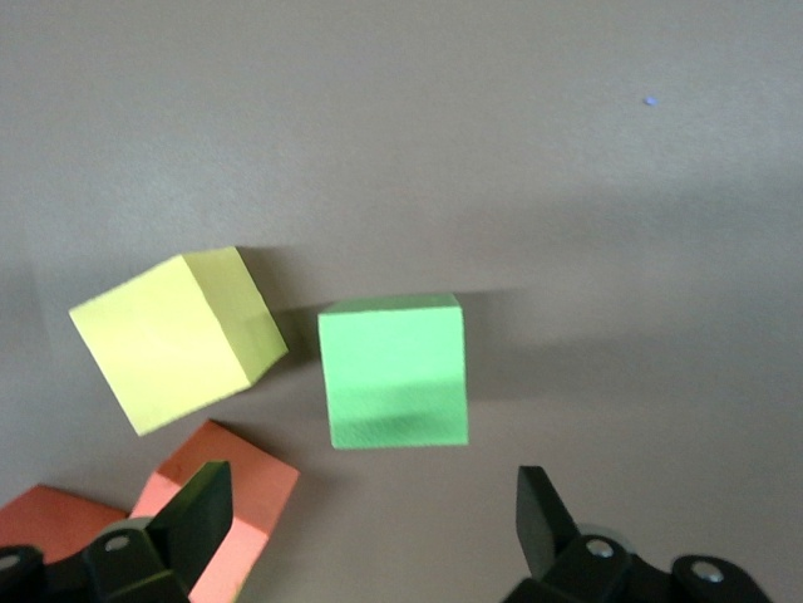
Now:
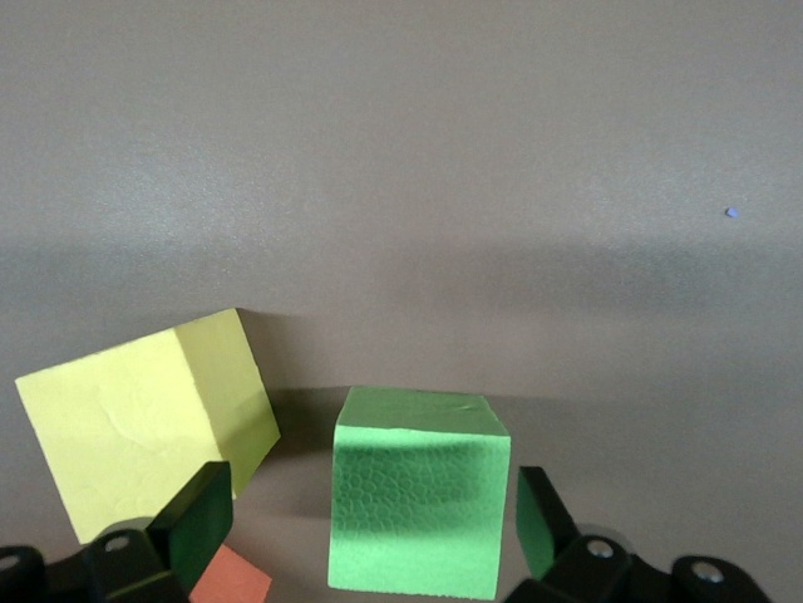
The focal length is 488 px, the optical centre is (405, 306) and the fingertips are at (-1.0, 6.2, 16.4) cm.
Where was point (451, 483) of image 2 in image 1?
[418, 352]
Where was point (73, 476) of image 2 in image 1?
[124, 383]
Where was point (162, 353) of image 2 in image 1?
[176, 275]
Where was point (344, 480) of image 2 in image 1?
[333, 359]
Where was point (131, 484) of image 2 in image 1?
[170, 385]
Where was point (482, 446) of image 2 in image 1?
[439, 317]
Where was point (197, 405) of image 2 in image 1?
[210, 314]
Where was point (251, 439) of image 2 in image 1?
[261, 346]
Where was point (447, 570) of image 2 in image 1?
[425, 423]
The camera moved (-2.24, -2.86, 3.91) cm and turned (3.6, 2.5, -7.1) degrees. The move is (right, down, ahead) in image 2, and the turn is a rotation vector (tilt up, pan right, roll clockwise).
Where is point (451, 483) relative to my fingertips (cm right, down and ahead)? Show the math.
Same point in image 1: (418, 352)
Lens distortion: small
Corrected for the turn = (418, 352) rotated by (-3.6, -2.5, 7.1) degrees = (389, 383)
Parallax in y = 383 − 483 = -100 px
Pixels from centre = 383 − 306 = 77 px
Depth = (focal length × move down − pixels from centre × move ahead) ÷ parallax = (488 × (-2.86) − 77 × 3.91) ÷ (-100) = (-1395.68 − 301.07) ÷ (-100) = -1696.75 ÷ (-100) = 17.0 cm
Right of the camera = (x − centre x) × depth ÷ focal length = (451 − 405) × 17.0 ÷ 488 = 1.6 cm
Down from the camera = (y − centre y) × depth ÷ focal length = (483 − 306) × 17.0 ÷ 488 = 6.2 cm
From the fingertips = (right, down, depth) − fingertips = (1.6, 6.2, 17.0) − (-1.0, 6.2, 16.4) = (2.6, 0.0, 0.6) cm
Would closing now pinch that exact spot? maybe
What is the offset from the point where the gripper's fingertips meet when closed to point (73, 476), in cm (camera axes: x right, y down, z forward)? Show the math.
Same point in image 1: (124, 383)
Lens distortion: small
Corrected for the turn = (124, 383) rotated by (-3.6, -2.5, 7.1) degrees = (82, 379)
Parallax in y = 379 − 476 = -97 px
Pixels from centre = 379 − 306 = 73 px
Depth = (focal length × move down − pixels from centre × move ahead) ÷ parallax = (488 × (-2.86) − 73 × 3.91) ÷ (-97) = (-1395.68 − 285.43) ÷ (-97) = -1681.11 ÷ (-97) = 17.3 cm
Right of the camera = (x − centre x) × depth ÷ focal length = (73 − 405) × 17.3 ÷ 488 = -11.8 cm
Down from the camera = (y − centre y) × depth ÷ focal length = (476 − 306) × 17.3 ÷ 488 = 6.0 cm
From the fingertips = (right, down, depth) − fingertips = (-11.8, 6.0, 17.3) − (-1.0, 6.2, 16.4) = (-10.8, -0.2, 0.9) cm
Would closing now pinch that exact spot? no
